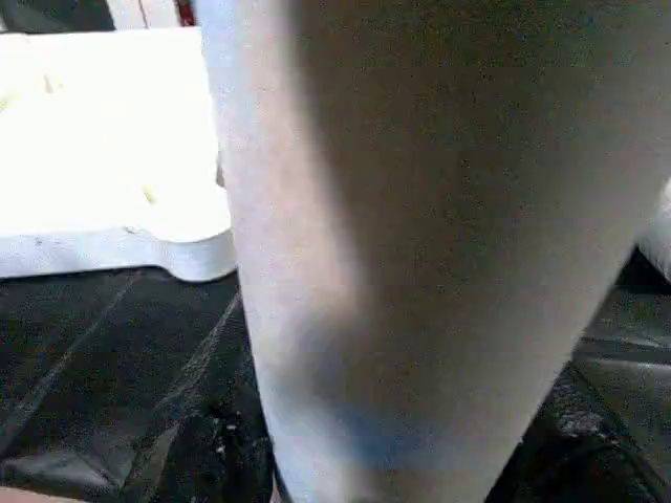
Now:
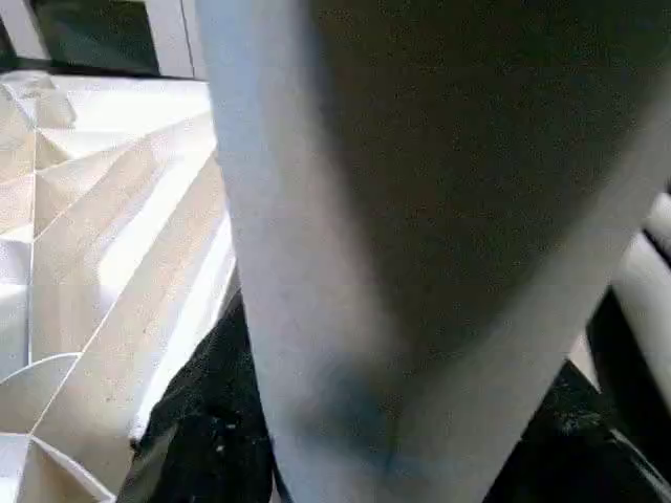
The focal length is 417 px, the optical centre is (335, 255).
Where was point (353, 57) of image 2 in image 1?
out of view
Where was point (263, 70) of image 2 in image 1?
out of view
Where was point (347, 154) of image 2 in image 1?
out of view
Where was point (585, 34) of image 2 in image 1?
on the gripper
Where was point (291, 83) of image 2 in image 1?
out of view
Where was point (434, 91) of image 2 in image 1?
out of view
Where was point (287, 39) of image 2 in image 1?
out of view
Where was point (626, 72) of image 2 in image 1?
out of view
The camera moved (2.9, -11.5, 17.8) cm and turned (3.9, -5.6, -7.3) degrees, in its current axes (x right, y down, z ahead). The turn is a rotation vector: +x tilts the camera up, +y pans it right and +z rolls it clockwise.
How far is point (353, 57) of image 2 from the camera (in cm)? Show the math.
In image 1: out of view, so can't triangulate
Depth by eye ≈ 3.7 cm
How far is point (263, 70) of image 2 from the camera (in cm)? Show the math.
In image 1: out of view, so can't triangulate
Depth by eye ≈ 4.0 cm
